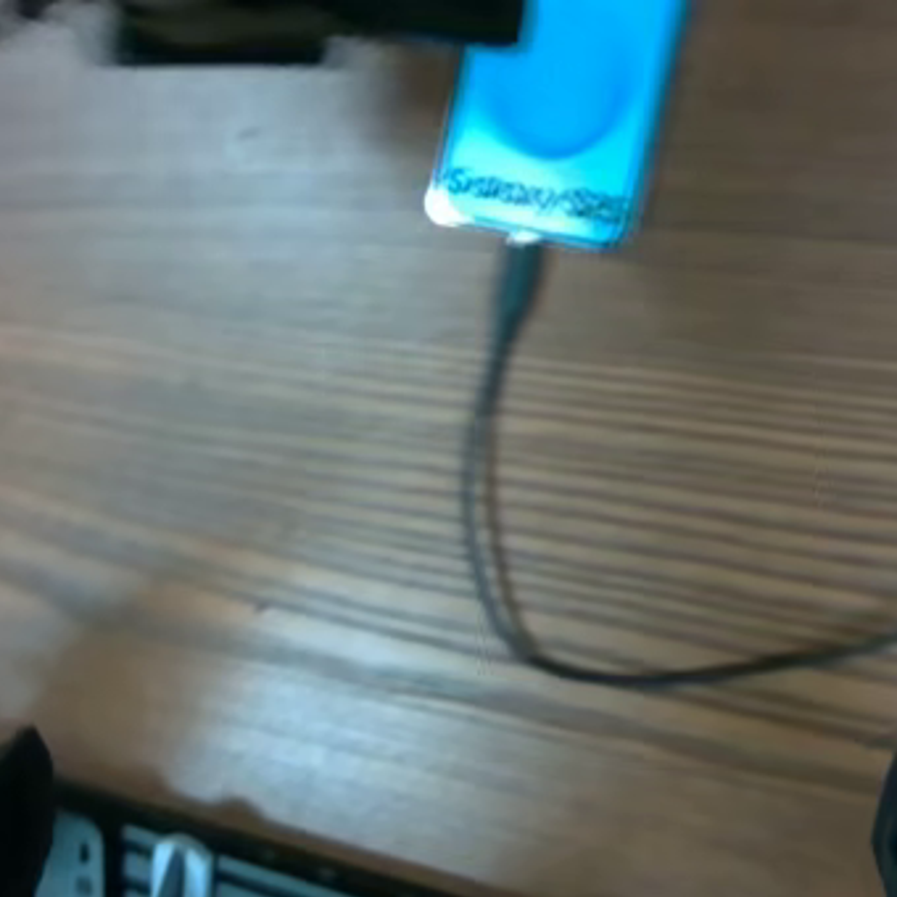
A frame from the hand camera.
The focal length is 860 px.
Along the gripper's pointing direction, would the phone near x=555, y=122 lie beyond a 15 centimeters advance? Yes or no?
Yes.
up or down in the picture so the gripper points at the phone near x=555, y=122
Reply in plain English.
That's a move up.
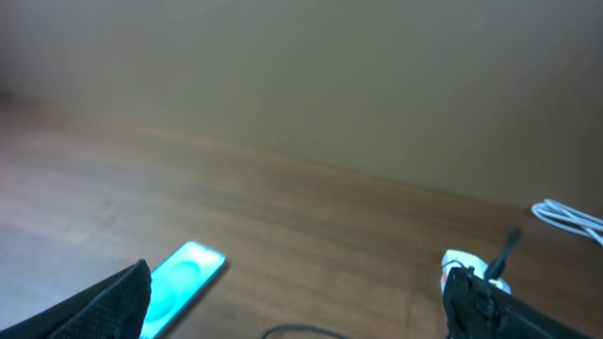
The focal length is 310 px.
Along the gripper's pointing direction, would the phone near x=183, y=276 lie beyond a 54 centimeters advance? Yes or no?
No.
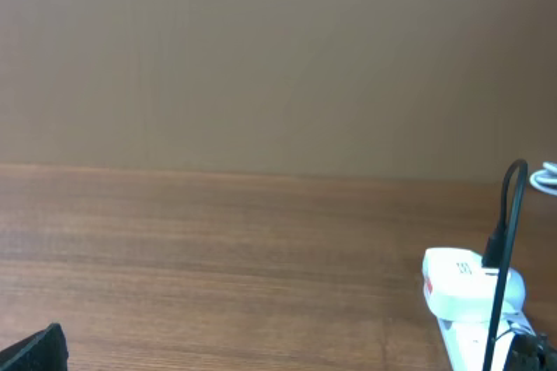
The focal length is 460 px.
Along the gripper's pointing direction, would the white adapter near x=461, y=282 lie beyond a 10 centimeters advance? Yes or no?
Yes.
